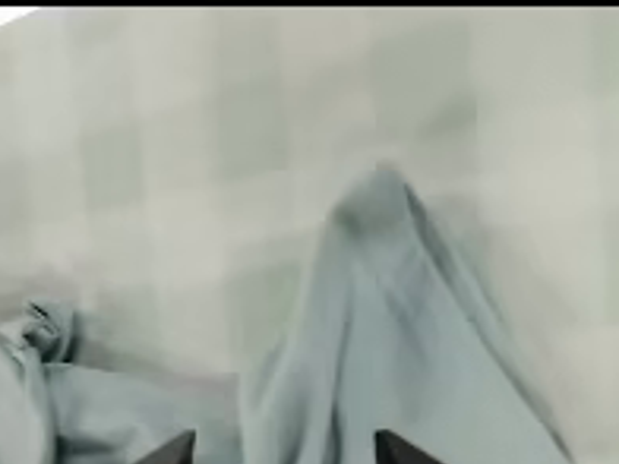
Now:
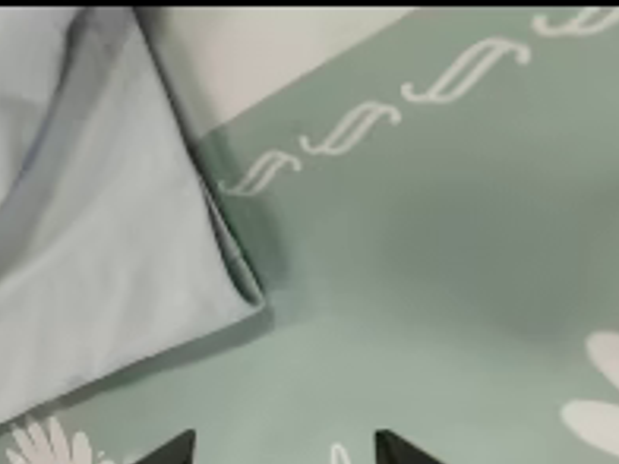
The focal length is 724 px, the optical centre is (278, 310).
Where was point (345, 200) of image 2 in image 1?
out of view
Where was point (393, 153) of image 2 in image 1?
out of view
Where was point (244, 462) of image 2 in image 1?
out of view
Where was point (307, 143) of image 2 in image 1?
out of view
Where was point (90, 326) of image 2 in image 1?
out of view
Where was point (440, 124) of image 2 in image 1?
out of view
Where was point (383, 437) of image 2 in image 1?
on the gripper
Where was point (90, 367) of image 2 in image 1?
out of view
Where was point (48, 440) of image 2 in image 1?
out of view
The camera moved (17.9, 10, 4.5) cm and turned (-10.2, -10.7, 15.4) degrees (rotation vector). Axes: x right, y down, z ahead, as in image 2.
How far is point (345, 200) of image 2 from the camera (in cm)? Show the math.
In image 1: out of view, so can't triangulate
Estimated depth ≈ 20.3 cm
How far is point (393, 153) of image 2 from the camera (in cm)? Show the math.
In image 1: out of view, so can't triangulate
Estimated depth ≈ 19.0 cm
